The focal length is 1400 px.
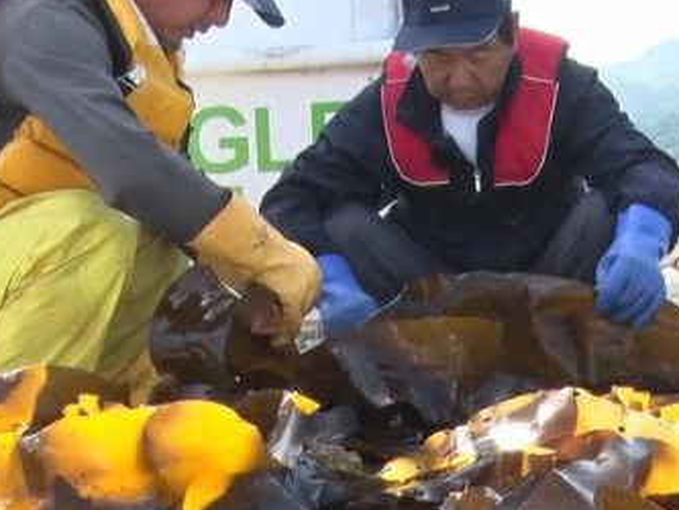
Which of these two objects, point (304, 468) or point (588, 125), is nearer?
point (304, 468)

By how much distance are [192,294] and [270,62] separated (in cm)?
210

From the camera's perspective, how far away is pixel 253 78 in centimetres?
436

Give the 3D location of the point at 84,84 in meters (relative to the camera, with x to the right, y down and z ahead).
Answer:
(-0.43, -0.28, 2.32)

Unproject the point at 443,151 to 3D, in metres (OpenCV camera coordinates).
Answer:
(0.23, -0.22, 3.03)

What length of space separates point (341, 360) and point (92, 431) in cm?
67

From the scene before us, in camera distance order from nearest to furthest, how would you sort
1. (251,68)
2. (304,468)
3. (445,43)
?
1. (304,468)
2. (445,43)
3. (251,68)

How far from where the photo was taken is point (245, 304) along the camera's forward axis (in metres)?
2.32

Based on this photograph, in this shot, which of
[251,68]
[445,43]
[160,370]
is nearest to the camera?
[160,370]

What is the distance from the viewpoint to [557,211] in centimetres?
317

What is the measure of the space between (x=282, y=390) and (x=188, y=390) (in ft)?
0.53

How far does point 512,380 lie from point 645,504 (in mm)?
784

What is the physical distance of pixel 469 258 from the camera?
10.3 feet

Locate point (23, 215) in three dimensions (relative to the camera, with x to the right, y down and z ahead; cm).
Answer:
(-57, -7, 251)

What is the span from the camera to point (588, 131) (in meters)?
3.06

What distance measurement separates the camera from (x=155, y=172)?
231cm

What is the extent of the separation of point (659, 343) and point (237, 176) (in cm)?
225

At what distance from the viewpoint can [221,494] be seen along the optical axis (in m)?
1.66

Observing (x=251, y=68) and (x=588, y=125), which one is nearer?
(x=588, y=125)

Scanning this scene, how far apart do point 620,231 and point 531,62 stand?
1.58ft

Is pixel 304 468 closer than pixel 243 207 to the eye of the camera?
Yes

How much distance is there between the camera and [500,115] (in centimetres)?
302

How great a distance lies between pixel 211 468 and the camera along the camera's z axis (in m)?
1.66
